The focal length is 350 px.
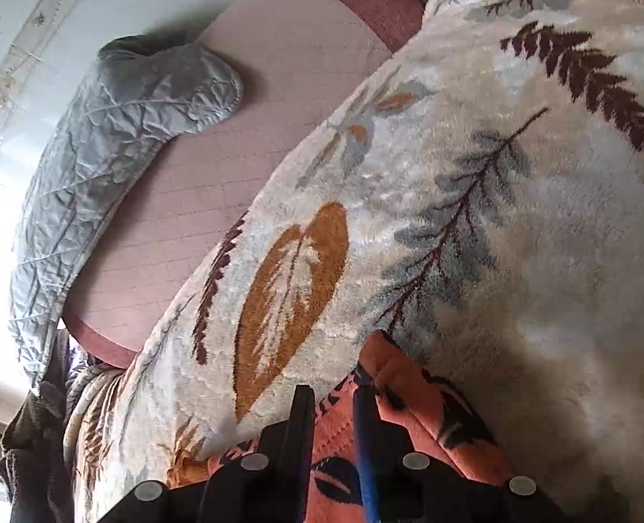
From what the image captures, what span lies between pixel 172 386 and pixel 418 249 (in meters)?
0.282

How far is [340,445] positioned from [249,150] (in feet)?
1.240

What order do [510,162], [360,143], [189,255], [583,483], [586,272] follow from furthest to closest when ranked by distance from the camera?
[189,255] > [360,143] > [510,162] > [586,272] > [583,483]

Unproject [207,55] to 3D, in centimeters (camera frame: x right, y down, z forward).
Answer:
(-14.6, -27.0, 37.7)

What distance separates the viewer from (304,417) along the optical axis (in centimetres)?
9.6

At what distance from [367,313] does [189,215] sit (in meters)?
0.338

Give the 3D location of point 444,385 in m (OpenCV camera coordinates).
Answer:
(0.047, 0.047, 0.122)

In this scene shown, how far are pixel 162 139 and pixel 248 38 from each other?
17.0cm

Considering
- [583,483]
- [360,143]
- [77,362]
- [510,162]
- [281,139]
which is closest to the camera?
[583,483]

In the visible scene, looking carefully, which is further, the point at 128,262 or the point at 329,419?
the point at 128,262

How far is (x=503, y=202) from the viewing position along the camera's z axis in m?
0.160

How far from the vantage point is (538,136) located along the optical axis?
16.5 centimetres

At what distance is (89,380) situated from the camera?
0.547 meters

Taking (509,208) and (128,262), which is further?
(128,262)

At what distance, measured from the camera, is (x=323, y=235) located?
264 millimetres

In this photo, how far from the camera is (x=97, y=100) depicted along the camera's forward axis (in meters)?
0.332

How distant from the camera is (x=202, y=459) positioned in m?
0.230

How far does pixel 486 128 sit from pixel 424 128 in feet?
0.179

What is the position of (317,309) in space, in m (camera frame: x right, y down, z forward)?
(-0.003, 0.032, 0.230)

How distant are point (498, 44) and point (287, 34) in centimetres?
26.0

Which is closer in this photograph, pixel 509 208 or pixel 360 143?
pixel 509 208

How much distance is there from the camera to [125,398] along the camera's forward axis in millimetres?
437

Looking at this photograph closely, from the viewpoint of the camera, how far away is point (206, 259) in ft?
1.462
